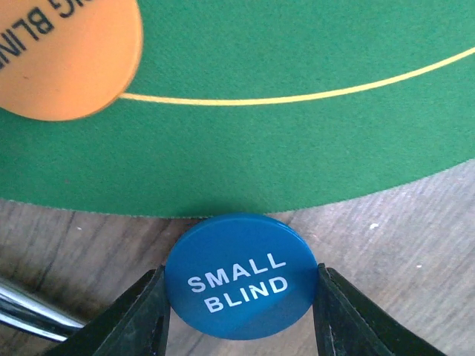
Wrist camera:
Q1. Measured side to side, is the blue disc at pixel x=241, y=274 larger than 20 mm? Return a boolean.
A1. True

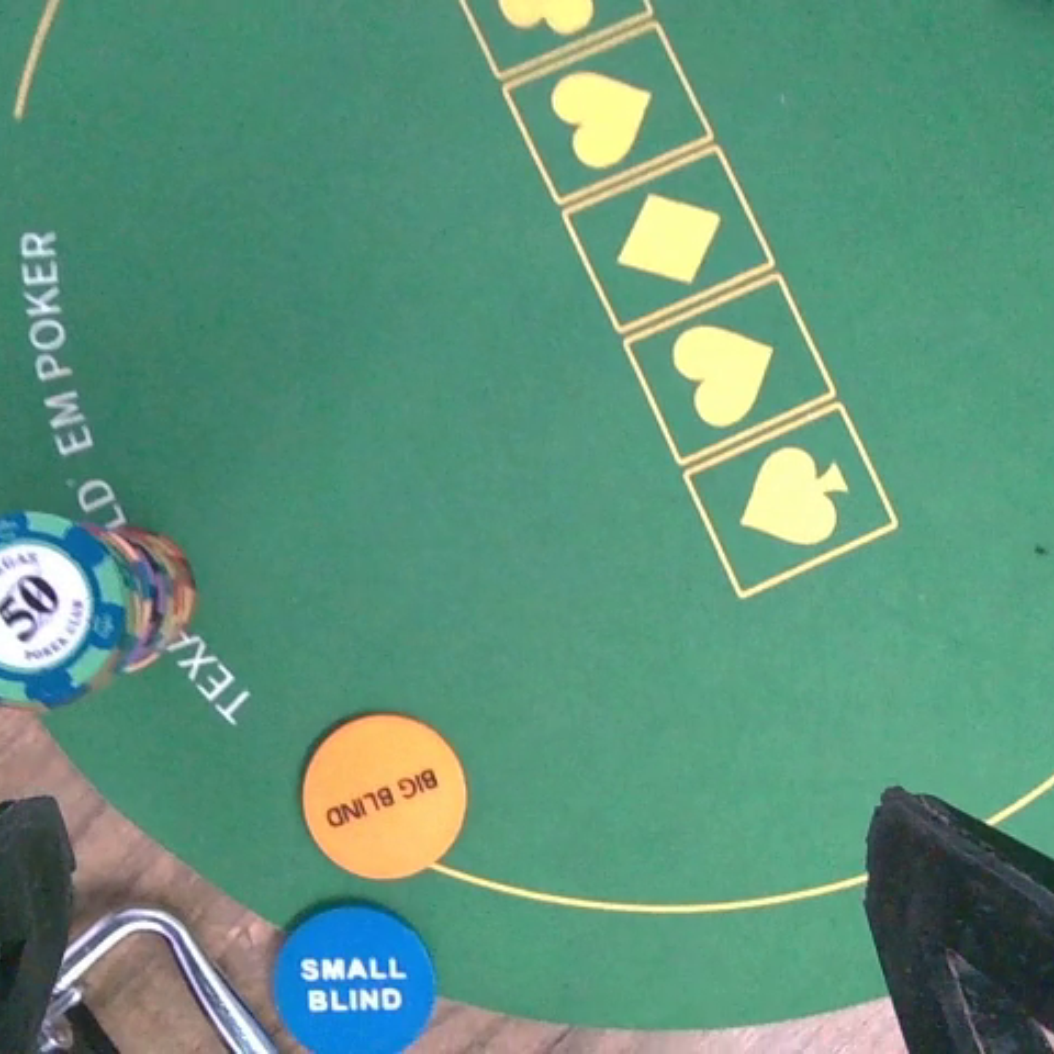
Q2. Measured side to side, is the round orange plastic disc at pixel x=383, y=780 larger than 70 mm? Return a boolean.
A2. False

